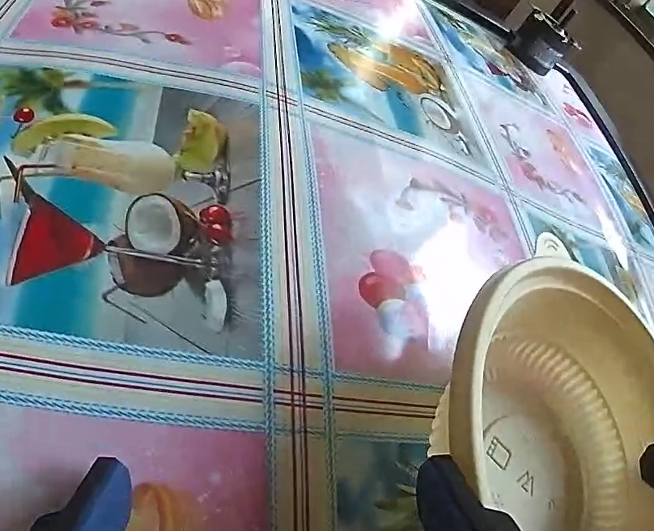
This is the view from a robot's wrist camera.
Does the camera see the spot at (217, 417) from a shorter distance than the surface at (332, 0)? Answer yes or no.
Yes
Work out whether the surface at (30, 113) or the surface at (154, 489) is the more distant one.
The surface at (30, 113)
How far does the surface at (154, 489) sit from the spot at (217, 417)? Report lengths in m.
~0.03 metres
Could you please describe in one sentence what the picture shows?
A gripper with dark blue fingertips is above a table covered with a colourful cloth printed with drinks, fruit and flowers, with a beige ribbed container at the right and a dark object near the far edge.
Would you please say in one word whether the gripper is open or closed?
Open
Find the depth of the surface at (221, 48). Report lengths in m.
~0.24 metres
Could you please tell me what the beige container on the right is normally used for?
Holding food or other items
